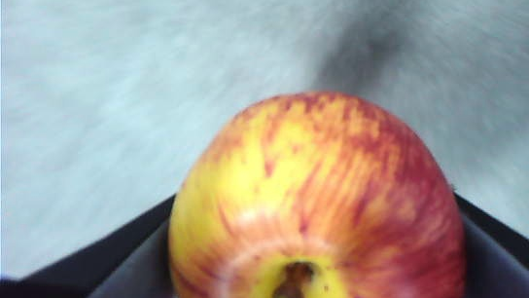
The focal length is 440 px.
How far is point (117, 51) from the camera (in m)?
0.178
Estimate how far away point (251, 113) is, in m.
0.097
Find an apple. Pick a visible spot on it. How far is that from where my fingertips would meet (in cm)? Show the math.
Where the fingertips would meet: pixel (318, 198), depth ≈ 13.4 cm
Apple: pixel (316, 206), depth ≈ 8.1 cm
Forward = object depth - fingertip depth = 8.1 - 13.4 = -5.3 cm
Right of the fingertips ≈ 0.0 cm
Down from the fingertips ≈ -0.9 cm
Distance = √(forward² + right² + down²) = √((-5.3)² + 0.0² + (-0.9)²) = 5.4 cm
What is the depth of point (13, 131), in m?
0.193
